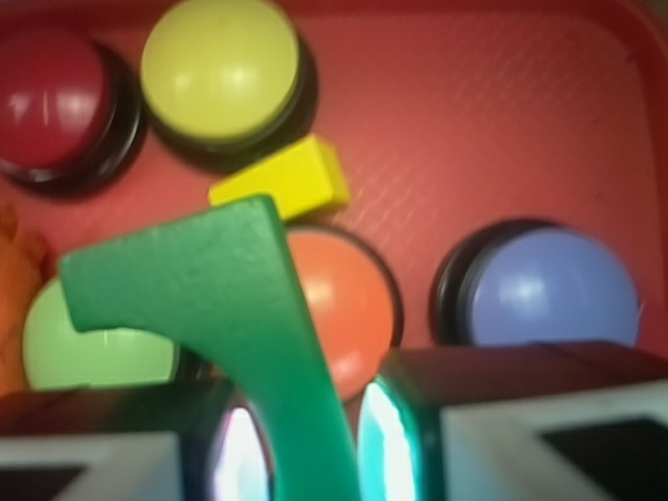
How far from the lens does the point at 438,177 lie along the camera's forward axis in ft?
0.68

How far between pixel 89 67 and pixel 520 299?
21.2cm

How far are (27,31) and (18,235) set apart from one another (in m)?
0.10

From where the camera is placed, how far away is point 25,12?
0.671 feet

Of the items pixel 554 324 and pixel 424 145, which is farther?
pixel 424 145

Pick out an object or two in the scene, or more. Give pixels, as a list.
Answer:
- block (242, 317)

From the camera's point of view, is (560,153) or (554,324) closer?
(554,324)

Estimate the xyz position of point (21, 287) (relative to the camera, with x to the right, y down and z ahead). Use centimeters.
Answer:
(-13.6, 1.6, 17.1)

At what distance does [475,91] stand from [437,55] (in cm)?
2.7

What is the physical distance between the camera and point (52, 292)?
0.17 meters

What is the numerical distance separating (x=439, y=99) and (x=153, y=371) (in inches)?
7.24

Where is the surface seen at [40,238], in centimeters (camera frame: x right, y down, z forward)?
(-14.8, -0.6, 20.1)

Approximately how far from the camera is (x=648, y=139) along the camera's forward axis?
0.698 ft

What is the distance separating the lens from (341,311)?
0.571ft

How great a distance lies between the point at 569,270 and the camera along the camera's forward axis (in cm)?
17.1

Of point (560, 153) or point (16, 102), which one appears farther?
point (560, 153)

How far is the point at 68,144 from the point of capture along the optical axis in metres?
0.18

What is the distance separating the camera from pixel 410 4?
0.21 metres
